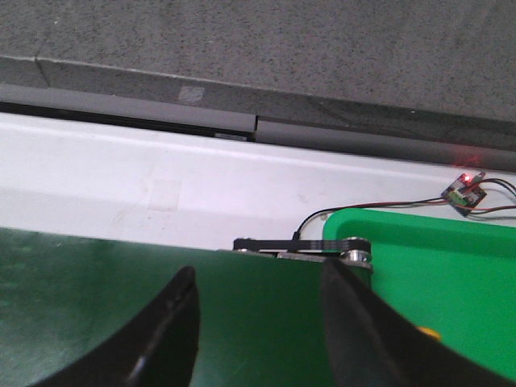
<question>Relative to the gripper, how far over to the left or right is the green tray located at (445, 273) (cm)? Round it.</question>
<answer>right by 18</answer>
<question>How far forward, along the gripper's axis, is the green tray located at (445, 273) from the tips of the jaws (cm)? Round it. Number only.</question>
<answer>24</answer>
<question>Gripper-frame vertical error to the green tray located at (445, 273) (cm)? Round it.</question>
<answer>down by 15</answer>
